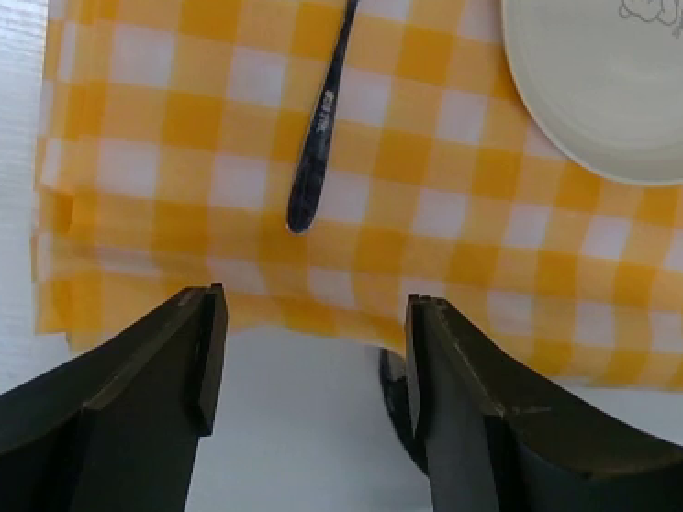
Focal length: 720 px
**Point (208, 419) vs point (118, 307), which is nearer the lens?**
point (208, 419)

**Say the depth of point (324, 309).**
around 36.5 centimetres

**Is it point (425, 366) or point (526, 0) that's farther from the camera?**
point (526, 0)

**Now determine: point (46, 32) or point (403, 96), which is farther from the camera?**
point (403, 96)

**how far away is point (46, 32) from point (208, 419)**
around 22.0 centimetres

